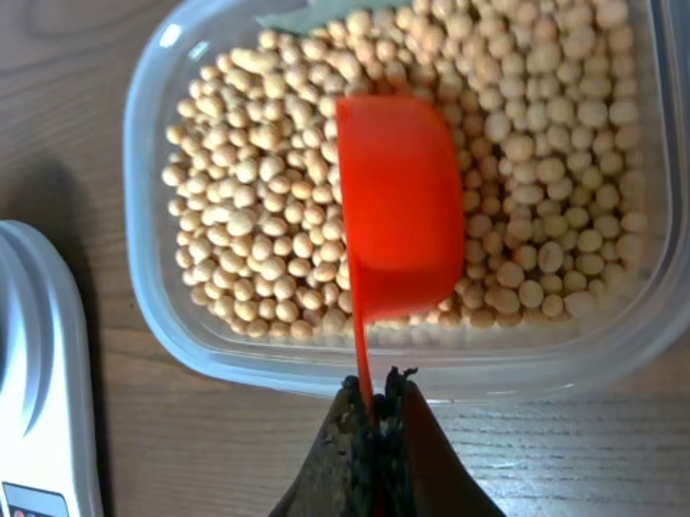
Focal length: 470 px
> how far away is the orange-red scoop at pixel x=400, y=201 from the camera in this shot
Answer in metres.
about 0.10 metres
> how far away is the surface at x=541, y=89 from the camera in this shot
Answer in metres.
about 0.11 metres
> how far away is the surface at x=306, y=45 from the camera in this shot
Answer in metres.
about 0.14 metres
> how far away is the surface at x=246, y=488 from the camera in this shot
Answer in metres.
about 0.23 metres
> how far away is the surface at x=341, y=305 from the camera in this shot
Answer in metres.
about 0.14 metres
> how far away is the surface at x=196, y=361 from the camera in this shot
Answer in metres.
about 0.14 metres
